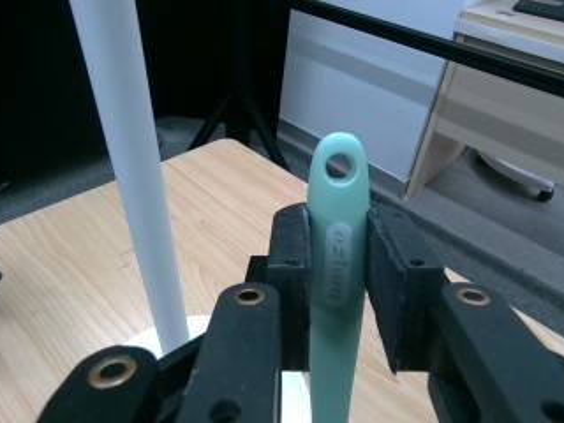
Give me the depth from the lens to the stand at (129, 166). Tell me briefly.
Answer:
It's about 15.5 centimeters away.
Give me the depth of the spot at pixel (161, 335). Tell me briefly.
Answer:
It's about 23.9 centimeters away.
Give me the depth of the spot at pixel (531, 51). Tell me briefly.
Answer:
It's about 108.5 centimeters away.
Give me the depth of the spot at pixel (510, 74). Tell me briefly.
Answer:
It's about 89.3 centimeters away.
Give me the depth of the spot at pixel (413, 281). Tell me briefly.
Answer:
It's about 7.2 centimeters away.
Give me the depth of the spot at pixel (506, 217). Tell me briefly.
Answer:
It's about 159.0 centimeters away.
